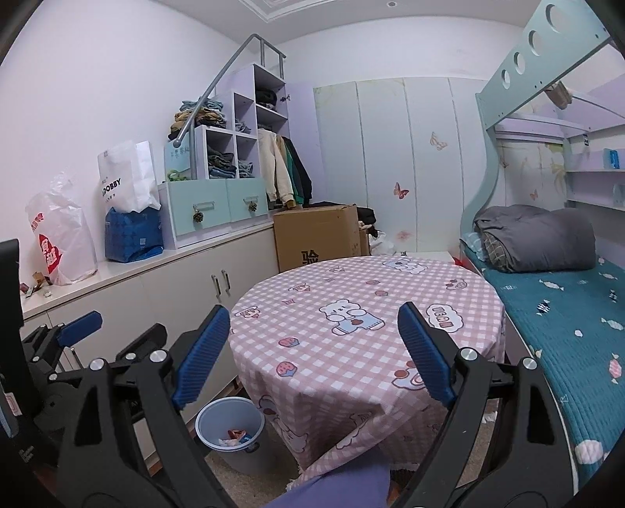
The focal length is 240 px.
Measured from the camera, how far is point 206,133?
1.099 metres

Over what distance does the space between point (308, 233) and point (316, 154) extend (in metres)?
0.865

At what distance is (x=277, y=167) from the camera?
1.558 metres

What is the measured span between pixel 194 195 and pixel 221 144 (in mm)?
461

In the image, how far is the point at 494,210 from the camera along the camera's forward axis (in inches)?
54.98

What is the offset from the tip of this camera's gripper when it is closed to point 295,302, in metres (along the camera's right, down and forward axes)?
(-0.039, 0.093, 0.367)

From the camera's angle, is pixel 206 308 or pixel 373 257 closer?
pixel 373 257

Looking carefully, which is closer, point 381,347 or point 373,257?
point 381,347

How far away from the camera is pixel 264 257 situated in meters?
1.382

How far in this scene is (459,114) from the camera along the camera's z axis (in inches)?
58.26

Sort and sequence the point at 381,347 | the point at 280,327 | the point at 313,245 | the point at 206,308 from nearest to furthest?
the point at 381,347, the point at 280,327, the point at 206,308, the point at 313,245

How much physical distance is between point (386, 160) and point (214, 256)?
4.796 feet

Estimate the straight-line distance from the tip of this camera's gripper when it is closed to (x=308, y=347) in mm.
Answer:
236

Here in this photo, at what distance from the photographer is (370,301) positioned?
0.458 meters

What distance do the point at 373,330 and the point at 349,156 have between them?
1.742m

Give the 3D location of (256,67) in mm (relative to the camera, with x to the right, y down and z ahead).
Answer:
(-428, -1296, 1429)

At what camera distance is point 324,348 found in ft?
1.067

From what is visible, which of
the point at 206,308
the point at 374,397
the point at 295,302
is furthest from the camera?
the point at 206,308

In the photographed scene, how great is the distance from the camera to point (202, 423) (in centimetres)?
58.9

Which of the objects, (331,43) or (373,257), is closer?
(373,257)

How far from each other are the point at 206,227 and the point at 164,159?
56.4 centimetres

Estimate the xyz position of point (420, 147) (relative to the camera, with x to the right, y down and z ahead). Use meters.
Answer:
(0.837, -0.731, 1.665)

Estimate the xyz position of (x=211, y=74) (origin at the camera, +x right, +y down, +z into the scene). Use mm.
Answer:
(-788, -1281, 1422)

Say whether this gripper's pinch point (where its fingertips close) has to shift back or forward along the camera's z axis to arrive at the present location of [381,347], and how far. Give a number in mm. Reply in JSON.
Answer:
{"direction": "forward", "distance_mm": 180}

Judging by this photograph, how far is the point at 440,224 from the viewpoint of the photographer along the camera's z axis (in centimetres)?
173.8

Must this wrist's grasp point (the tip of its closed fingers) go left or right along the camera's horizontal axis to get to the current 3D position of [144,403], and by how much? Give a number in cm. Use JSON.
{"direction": "left", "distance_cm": 5.0}

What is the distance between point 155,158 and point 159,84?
0.495 m
